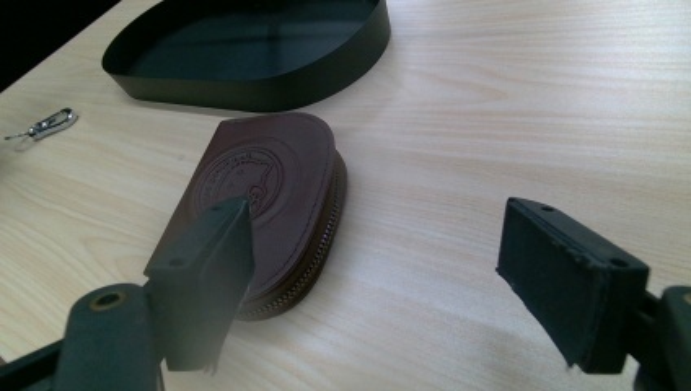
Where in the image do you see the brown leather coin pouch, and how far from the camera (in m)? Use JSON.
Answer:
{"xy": [269, 188], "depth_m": 0.174}

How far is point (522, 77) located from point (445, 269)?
131 millimetres

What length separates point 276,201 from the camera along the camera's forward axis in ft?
0.554

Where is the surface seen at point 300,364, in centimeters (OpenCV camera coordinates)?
(-1.9, 7.2, 15.0)

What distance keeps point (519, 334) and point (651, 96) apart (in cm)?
14.1

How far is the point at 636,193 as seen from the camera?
0.493 ft

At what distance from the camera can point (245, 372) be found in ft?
0.507

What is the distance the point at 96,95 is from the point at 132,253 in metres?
0.245

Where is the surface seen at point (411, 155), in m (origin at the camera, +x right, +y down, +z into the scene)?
(0.037, -0.022, 0.198)

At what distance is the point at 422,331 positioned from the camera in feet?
0.471

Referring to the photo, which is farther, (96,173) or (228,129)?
(96,173)

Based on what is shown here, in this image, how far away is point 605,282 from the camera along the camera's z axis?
62mm

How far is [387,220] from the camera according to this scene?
179 millimetres

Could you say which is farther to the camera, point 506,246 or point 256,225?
point 256,225

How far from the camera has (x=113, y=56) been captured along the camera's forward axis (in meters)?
0.357

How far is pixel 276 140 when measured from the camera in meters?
0.190

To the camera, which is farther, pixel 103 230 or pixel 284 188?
pixel 103 230

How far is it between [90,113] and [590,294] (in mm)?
422
